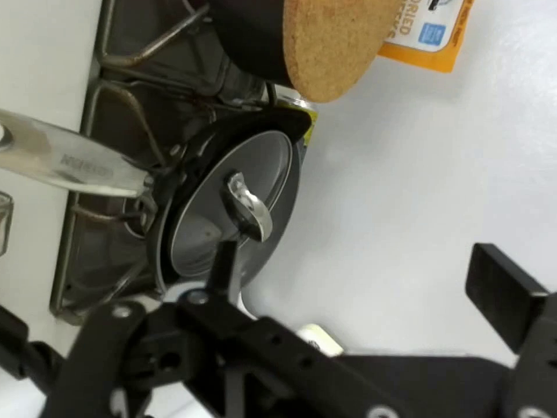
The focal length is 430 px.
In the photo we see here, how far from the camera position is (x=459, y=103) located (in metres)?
0.499

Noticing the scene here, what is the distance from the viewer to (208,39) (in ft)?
1.272

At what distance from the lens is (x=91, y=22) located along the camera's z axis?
1.010 ft

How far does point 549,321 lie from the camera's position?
9.9 centimetres

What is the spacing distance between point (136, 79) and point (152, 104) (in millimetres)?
29

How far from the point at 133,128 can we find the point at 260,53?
127mm

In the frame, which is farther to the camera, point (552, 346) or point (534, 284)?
point (534, 284)

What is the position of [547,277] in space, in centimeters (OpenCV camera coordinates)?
(28.5, 7.2, 45.6)

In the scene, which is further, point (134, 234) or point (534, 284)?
point (134, 234)

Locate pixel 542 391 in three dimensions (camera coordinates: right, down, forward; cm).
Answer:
(4.6, 3.2, 7.4)

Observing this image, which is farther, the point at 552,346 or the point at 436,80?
the point at 436,80

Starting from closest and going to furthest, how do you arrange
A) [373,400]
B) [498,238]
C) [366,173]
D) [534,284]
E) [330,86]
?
[373,400]
[534,284]
[330,86]
[498,238]
[366,173]

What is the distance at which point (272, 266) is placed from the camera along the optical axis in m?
0.644

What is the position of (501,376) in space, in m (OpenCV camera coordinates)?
(0.045, 0.034, 0.088)

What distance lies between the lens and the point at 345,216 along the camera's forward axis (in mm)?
579

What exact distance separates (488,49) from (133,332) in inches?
20.10

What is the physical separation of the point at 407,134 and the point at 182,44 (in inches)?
11.69

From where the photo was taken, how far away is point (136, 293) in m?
0.437

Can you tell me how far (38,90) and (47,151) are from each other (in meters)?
0.127

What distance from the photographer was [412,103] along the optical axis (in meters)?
0.528

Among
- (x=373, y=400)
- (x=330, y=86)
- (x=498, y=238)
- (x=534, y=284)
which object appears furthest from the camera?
(x=498, y=238)

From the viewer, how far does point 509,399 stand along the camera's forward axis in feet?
0.238

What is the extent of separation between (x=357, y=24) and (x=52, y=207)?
0.970 feet
